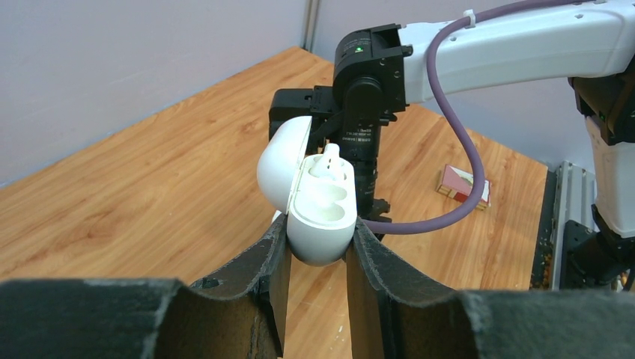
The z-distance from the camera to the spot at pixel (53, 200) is 17.8 in.
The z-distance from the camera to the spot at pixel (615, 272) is 19.4 in.
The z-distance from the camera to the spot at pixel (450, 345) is 1.5 in.
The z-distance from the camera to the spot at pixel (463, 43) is 10.4 in.
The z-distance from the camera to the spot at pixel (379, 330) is 2.5 in.
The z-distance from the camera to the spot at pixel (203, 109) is 25.4 in.
